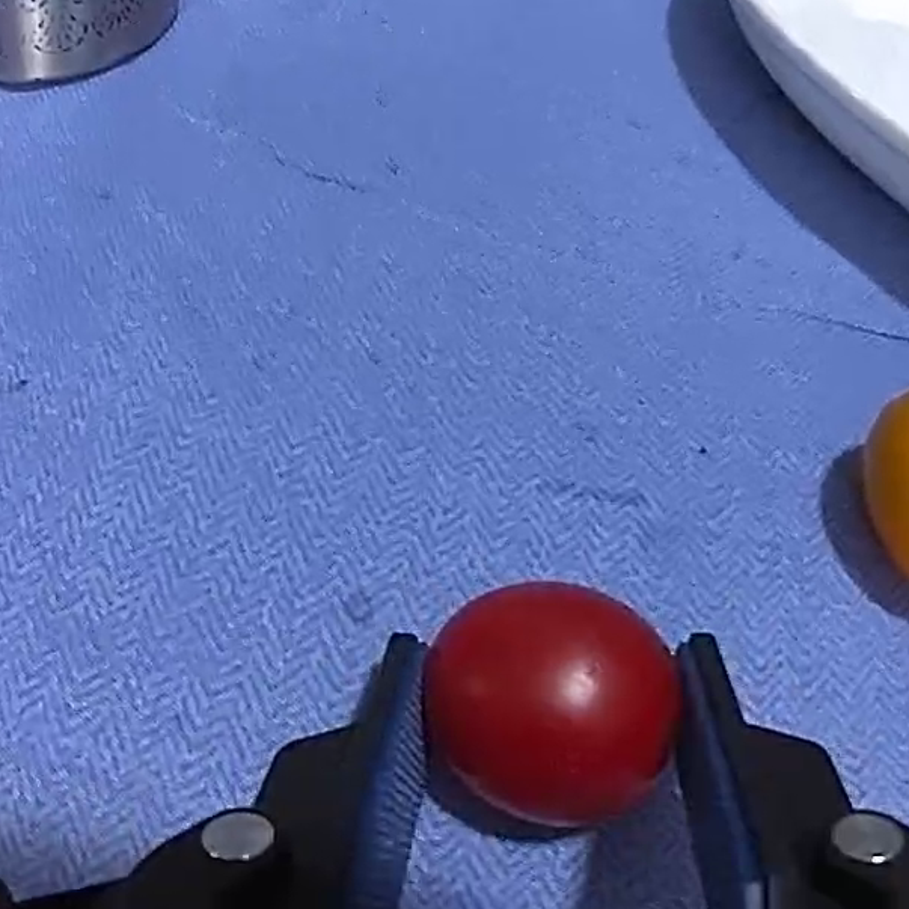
Query: Let me know the depth of the red tomato @ (549,697).
Result: around 10.1 cm
Query: Would the red tomato @ (549,697) make it through a 2 cm-wide passage? Write 1 for yes and 0 for no.
Result: 0
